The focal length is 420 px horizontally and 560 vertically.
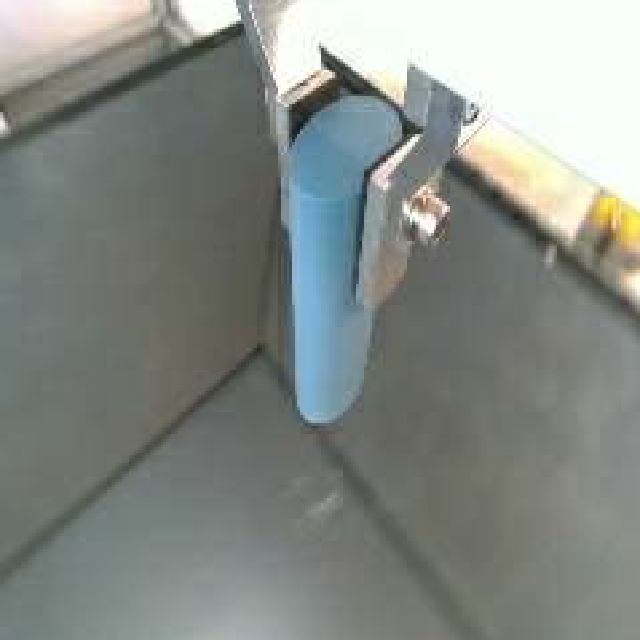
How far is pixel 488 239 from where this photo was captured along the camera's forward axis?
321mm

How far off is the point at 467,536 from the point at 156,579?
24.6 cm

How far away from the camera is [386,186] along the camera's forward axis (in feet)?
0.363

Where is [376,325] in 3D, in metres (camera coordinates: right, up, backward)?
(0.048, -0.004, -0.364)

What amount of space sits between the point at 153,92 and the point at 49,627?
33.3 cm

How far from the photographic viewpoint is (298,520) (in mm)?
357

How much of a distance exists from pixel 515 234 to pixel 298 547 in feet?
0.828

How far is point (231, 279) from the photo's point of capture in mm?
407

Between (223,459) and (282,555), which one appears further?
(223,459)

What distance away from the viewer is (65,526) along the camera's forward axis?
34.5 cm

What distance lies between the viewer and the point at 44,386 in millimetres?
330

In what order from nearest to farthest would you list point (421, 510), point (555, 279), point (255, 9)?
point (255, 9), point (555, 279), point (421, 510)

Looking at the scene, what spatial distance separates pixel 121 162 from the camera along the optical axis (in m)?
0.349

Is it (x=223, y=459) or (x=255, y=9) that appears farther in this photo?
(x=223, y=459)

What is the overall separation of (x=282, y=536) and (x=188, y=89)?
0.999 feet

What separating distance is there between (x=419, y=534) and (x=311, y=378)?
0.696 ft

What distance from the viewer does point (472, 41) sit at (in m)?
0.074

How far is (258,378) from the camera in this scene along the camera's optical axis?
16.45 inches

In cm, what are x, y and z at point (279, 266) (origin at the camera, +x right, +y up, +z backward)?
(-4.0, 4.0, -42.1)

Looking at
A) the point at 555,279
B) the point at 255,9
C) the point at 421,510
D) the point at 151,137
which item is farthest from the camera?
the point at 151,137

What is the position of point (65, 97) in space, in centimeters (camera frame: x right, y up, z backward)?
(-41.9, 27.5, -68.3)

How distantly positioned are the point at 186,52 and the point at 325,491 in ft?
1.043

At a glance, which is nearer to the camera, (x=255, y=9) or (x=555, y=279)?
(x=255, y=9)
